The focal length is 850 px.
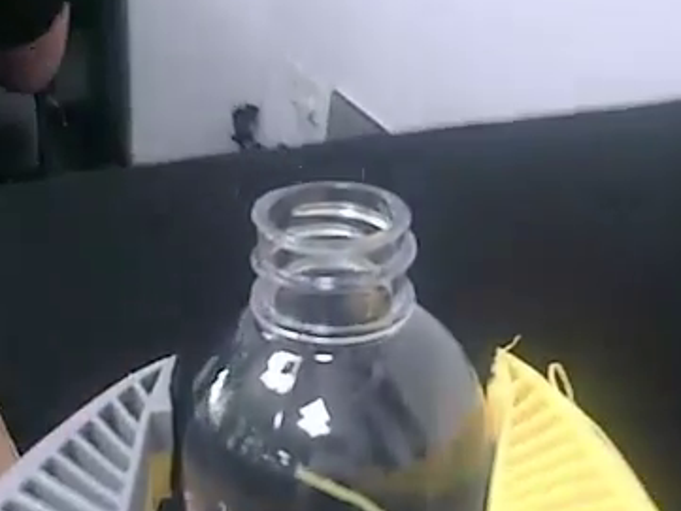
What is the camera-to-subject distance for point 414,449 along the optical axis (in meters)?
0.109

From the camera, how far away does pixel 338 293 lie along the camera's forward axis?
0.363 ft

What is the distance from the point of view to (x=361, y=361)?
0.111 metres

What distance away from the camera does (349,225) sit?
118mm

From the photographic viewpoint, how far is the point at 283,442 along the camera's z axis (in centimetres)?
11.0

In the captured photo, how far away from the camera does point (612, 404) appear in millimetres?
419

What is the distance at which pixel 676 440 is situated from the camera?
1.297 feet
